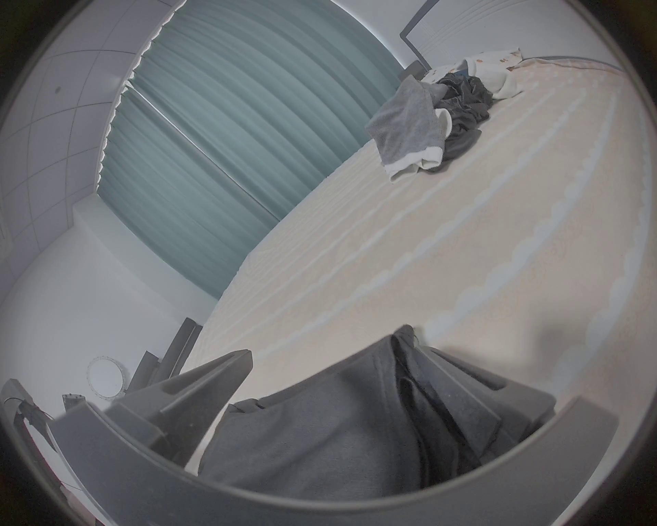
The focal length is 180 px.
Input: Distance of pixel (398, 296) from the lens in millimeters? Number only.
Output: 154
Input: Pixel (203, 123): less than 550 millimetres from camera? Yes or no?
Output: no
Input: How far from the camera would you say pixel (431, 180) is in millimeters? Number only.
Output: 229
Input: What's the spatial distance between pixel (398, 296) and pixel (425, 191) in millimeters? Number only.
Output: 167
Input: How far is pixel (174, 269) from me, looking through this camera in millimeters? Number only.
Output: 1974
Input: Give an estimate of the distance between pixel (203, 123) and pixel (283, 252). Give it in millimeters. Number only.
Output: 1582
Input: Distance of pixel (298, 301) from the lens in millimeters? Number only.
Output: 284
Input: Which object lies further away from the lens, pixel (425, 191) or pixel (283, 252)?
Output: pixel (283, 252)
